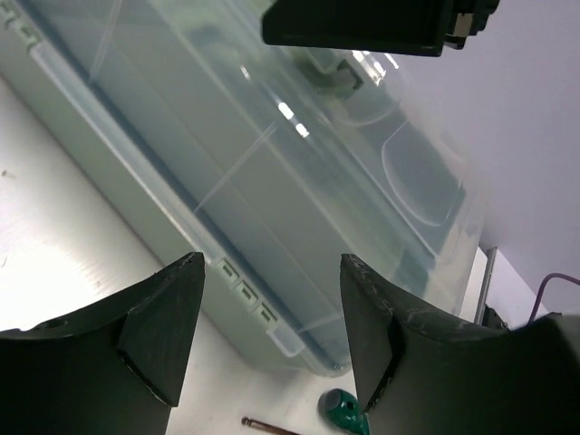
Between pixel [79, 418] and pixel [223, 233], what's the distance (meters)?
Approximately 0.178m
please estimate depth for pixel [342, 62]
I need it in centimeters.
Approximately 23.5cm
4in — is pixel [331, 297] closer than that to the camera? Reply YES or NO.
NO
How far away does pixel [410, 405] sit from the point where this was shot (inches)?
Approximately 2.7in
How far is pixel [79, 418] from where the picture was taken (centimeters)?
Approximately 6.6cm
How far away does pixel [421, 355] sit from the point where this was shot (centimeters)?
Approximately 6.0cm
